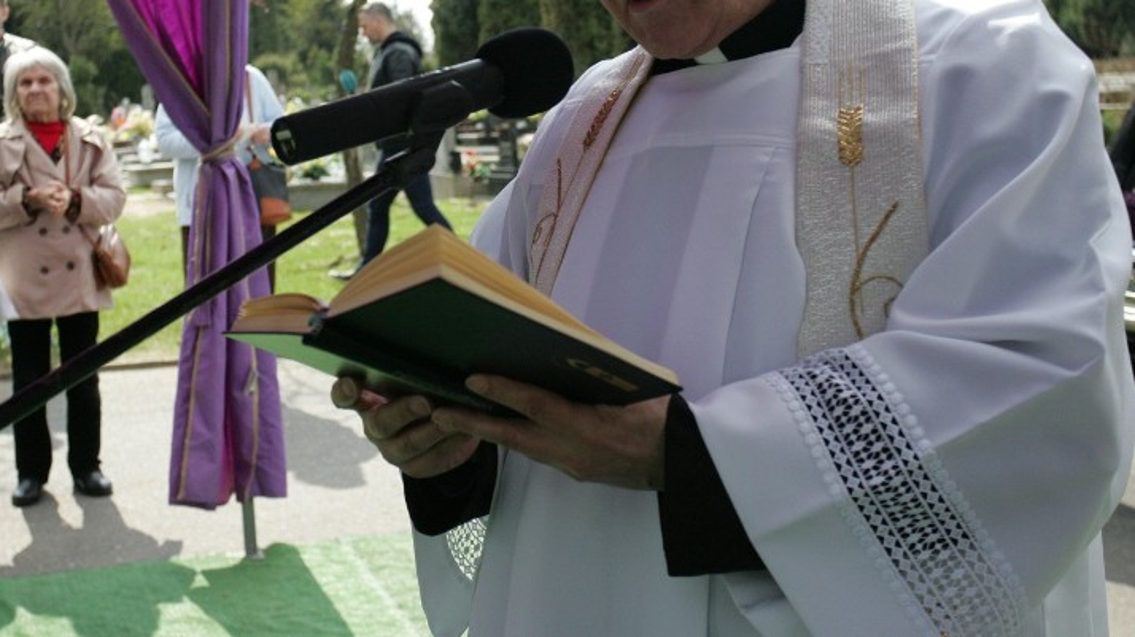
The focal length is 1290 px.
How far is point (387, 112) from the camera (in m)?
1.57
